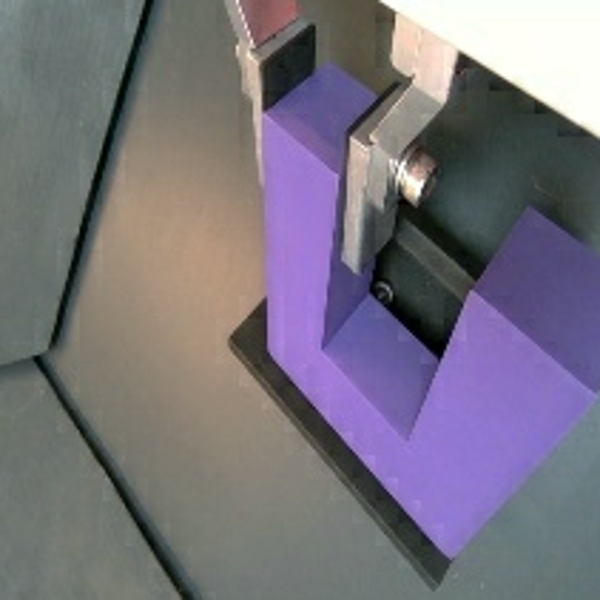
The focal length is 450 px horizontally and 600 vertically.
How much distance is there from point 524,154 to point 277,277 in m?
0.109

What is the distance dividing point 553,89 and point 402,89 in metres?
0.052

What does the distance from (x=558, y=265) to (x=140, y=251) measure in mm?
248

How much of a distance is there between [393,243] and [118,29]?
0.635 feet

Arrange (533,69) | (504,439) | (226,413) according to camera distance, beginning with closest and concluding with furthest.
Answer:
1. (533,69)
2. (504,439)
3. (226,413)

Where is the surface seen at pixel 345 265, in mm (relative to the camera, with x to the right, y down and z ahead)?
(16, -9, 152)

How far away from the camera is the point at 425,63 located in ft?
0.336

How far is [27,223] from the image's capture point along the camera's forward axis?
11.67 inches

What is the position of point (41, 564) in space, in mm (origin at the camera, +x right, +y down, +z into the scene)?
(-171, 131, 291)

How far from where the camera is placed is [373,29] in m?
0.206

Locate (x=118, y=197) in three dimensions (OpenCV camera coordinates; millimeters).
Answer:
(-122, -51, 295)

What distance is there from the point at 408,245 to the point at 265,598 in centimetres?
19.0

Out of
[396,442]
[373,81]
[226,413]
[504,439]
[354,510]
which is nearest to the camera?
[504,439]

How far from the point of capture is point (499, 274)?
0.347 ft

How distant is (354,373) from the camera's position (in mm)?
167

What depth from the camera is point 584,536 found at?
0.596ft

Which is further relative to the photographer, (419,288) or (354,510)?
(354,510)

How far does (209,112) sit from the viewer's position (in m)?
0.255

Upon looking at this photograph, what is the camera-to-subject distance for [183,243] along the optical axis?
27.1 centimetres

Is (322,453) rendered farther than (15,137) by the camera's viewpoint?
No

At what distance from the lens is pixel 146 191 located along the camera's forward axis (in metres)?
0.283

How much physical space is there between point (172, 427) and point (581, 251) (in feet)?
0.808

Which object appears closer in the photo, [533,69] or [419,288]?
[533,69]
